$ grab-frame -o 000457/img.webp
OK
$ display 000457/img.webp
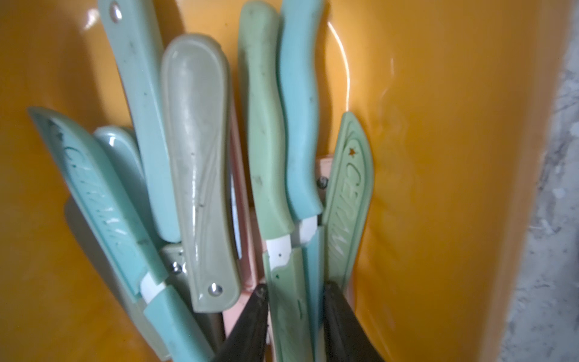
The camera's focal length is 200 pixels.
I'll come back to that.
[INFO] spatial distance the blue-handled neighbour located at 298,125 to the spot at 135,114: 2.5 inches
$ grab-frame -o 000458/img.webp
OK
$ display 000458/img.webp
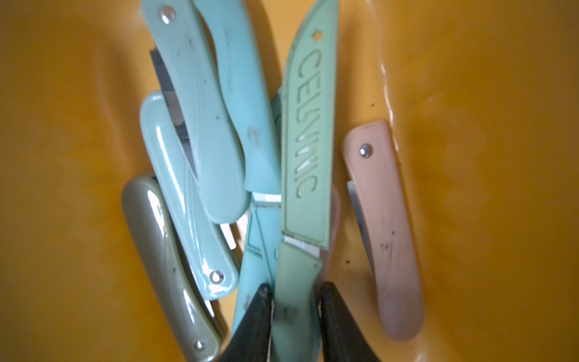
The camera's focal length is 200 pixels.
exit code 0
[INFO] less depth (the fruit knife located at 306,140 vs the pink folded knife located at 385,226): the fruit knife
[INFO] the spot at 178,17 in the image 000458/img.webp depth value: 3.3 inches
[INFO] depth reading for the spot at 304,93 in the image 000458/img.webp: 2.6 inches
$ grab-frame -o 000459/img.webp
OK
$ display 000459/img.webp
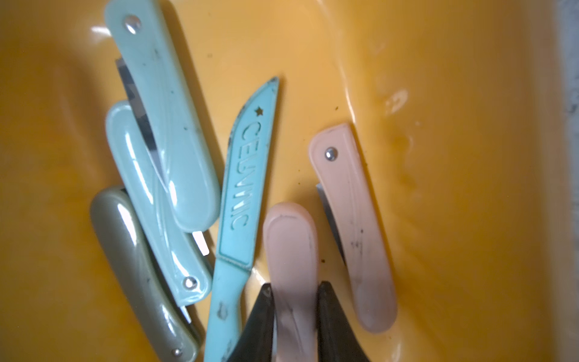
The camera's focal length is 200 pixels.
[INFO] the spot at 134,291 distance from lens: 4.1 inches
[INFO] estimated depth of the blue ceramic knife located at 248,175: 3.8 inches
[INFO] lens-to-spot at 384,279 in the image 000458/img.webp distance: 3.7 inches
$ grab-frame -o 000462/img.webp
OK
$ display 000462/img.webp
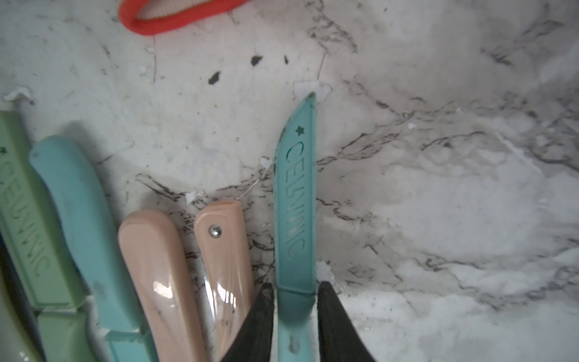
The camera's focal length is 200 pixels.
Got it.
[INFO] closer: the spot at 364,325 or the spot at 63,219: the spot at 63,219
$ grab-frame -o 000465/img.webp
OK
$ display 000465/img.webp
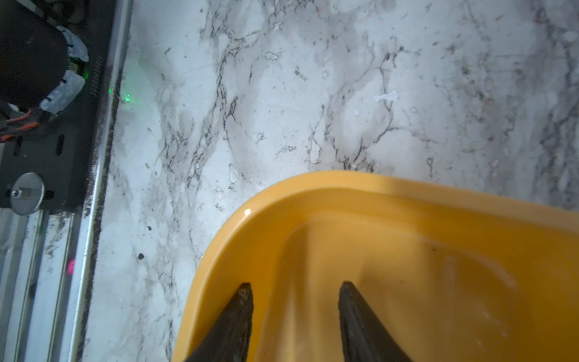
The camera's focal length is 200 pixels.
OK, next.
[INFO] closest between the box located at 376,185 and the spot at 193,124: the box located at 376,185
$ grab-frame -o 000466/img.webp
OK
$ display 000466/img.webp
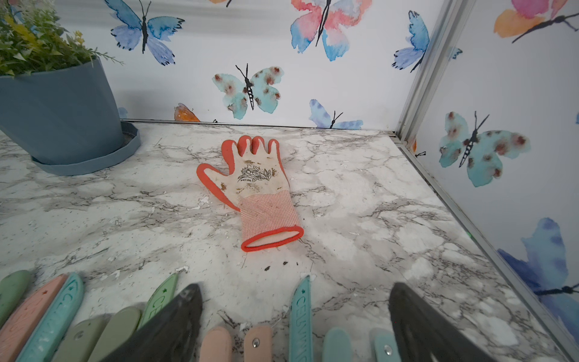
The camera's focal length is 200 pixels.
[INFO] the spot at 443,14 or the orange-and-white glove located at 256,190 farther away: the spot at 443,14
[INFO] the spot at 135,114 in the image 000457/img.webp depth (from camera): 3.1 inches
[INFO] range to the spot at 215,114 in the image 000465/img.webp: 6.0 inches
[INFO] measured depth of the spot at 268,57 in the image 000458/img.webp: 3.7 inches
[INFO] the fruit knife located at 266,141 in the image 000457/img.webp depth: 3.0 inches
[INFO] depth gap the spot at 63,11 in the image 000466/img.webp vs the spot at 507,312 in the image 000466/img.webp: 6.4 inches
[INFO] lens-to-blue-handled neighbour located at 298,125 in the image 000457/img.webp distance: 3.1 inches
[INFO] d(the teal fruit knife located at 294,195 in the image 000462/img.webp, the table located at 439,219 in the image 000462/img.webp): 2.9 inches
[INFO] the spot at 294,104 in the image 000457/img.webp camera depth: 3.1 inches
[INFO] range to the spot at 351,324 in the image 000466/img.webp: 7.1 inches
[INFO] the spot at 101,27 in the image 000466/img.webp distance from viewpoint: 14.5 inches
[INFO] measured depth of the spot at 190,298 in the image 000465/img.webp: 2.8 inches
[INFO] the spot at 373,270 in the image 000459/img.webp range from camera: 3.9 inches
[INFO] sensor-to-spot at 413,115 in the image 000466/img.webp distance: 17.9 inches
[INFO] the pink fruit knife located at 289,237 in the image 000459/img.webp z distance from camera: 3.2 inches
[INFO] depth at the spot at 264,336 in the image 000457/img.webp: 3.2 inches
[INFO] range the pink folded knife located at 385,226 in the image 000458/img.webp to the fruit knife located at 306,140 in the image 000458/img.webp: 2.1 inches
